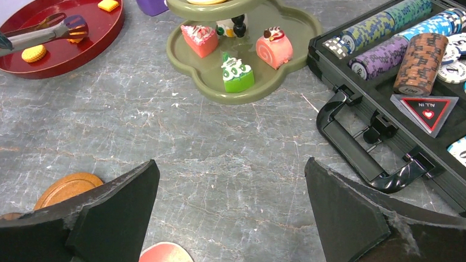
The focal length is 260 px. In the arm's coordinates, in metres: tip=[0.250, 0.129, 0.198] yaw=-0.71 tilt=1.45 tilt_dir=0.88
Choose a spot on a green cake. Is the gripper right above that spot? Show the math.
Green cake: at (238, 72)
Spot straight below the gripper: (256, 234)
Error right in the image: about -0.015 m
Error up in the image: about 0.227 m
Image right, in the arm's axes = (cos(yaw), sin(yaw)) = (cos(-0.71), sin(-0.71)) = (0.758, -0.652)
Image up, in the arm's axes = (-sin(yaw), cos(yaw)) = (0.652, 0.758)
Move = error right * image right + error up * image up = -0.015 * (0.758, -0.652) + 0.227 * (0.652, 0.758) = (0.137, 0.182) m
Goal = tip + move = (0.250, 0.129) + (0.137, 0.182) = (0.387, 0.311) m
Distance to move = sqrt(0.137^2 + 0.182^2) = 0.228 m
Lined up (within 0.02 m)? 0.228 >= 0.02, so no
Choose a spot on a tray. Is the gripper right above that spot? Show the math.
Tray: at (272, 14)
Spot straight below the gripper: (256, 234)
Error right in the image: about 0.048 m
Error up in the image: about 0.401 m
Image right, in the arm's axes = (cos(yaw), sin(yaw)) = (cos(-0.71), sin(-0.71)) = (0.758, -0.652)
Image up, in the arm's axes = (-sin(yaw), cos(yaw)) = (0.652, 0.758)
Move = error right * image right + error up * image up = 0.048 * (0.758, -0.652) + 0.401 * (0.652, 0.758) = (0.298, 0.273) m
Goal = tip + move = (0.250, 0.129) + (0.298, 0.273) = (0.548, 0.402) m
Distance to move = sqrt(0.298^2 + 0.273^2) = 0.404 m
Lined up (within 0.02 m)? 0.404 >= 0.02, so no
